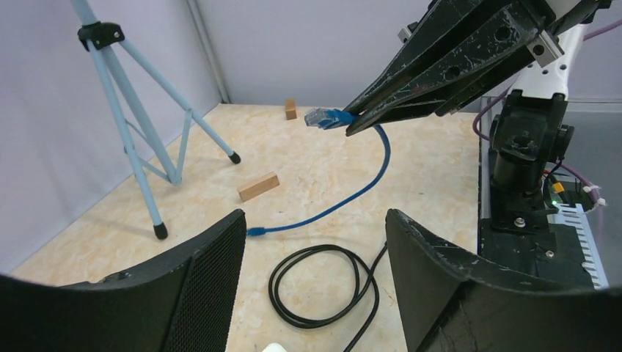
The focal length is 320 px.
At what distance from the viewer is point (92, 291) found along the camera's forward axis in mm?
46

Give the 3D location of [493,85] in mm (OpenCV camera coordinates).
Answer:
(120, -61, 212)

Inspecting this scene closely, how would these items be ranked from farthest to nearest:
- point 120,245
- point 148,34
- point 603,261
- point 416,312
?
point 148,34 > point 120,245 > point 603,261 > point 416,312

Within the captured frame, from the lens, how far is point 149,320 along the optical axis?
62mm

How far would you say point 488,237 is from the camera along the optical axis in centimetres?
43.0

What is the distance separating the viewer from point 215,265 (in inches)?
4.01

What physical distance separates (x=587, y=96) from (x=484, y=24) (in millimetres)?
662

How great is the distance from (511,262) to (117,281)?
44.6cm

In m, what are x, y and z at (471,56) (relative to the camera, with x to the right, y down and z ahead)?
(0.090, -0.070, 0.183)

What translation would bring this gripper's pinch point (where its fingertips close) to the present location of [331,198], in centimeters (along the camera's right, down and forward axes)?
(2.7, 1.9, 39.7)

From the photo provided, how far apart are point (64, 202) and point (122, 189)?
0.338ft

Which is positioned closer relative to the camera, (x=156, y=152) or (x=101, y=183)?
(x=156, y=152)

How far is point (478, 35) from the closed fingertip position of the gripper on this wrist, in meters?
0.138

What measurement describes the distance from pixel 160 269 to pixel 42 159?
694 millimetres

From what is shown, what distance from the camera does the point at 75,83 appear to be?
61.9cm

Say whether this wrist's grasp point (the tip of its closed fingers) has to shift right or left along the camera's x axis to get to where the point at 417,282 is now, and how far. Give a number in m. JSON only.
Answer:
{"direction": "right", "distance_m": 0.033}

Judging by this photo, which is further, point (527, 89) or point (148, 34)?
point (148, 34)

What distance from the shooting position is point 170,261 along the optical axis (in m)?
0.085

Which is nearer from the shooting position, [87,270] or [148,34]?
[87,270]

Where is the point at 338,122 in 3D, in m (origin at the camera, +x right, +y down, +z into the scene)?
(0.014, -0.034, 0.203)

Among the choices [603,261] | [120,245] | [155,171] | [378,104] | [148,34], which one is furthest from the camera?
[148,34]

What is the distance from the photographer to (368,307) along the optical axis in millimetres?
383

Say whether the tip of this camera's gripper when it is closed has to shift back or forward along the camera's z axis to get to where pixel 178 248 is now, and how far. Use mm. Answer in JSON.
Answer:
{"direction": "back", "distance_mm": 52}

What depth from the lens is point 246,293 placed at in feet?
1.391

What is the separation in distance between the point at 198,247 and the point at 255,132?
701mm

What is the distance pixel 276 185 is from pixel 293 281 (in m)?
0.212

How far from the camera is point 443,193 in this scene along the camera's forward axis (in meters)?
0.512
